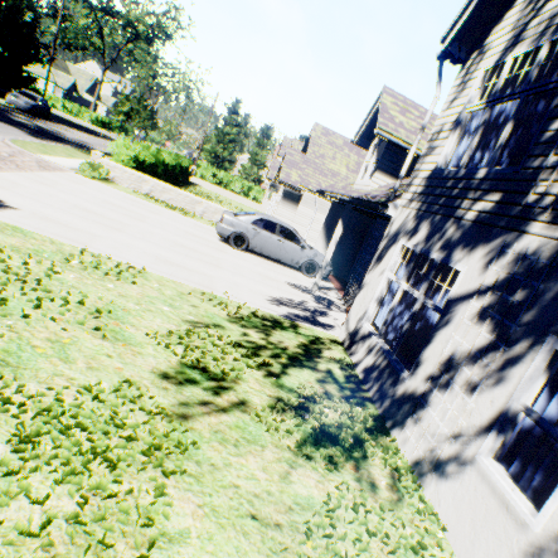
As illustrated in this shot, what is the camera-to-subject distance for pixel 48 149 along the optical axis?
70.8ft

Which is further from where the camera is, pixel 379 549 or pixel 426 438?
pixel 426 438

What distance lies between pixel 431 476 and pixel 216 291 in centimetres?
658

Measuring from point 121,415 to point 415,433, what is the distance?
3.87m

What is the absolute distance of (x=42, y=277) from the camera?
706 centimetres

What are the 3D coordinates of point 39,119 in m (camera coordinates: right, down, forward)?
(-19.64, -13.02, 38.38)

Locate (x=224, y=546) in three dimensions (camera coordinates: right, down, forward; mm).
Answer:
(-446, 2225, 3192)

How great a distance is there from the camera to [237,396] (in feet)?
18.4

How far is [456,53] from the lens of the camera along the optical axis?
886 centimetres

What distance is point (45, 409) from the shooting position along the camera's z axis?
4.07m

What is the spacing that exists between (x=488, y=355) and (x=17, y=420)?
503 cm

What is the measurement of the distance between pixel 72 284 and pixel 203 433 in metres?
4.14

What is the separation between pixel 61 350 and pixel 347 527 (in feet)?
13.0

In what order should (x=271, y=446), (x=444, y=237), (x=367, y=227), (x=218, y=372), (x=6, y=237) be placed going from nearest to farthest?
(x=271, y=446) → (x=218, y=372) → (x=444, y=237) → (x=6, y=237) → (x=367, y=227)

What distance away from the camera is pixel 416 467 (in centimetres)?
513

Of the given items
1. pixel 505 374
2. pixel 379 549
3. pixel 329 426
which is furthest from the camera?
pixel 329 426

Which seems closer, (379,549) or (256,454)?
(379,549)

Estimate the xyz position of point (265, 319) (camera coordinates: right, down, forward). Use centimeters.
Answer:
(-27, 97, 935)

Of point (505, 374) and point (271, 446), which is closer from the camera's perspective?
point (505, 374)

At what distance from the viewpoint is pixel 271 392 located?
6.05m

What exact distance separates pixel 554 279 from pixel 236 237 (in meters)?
13.0

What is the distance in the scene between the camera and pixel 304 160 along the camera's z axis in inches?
1085

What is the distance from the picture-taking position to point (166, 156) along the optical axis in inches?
1090
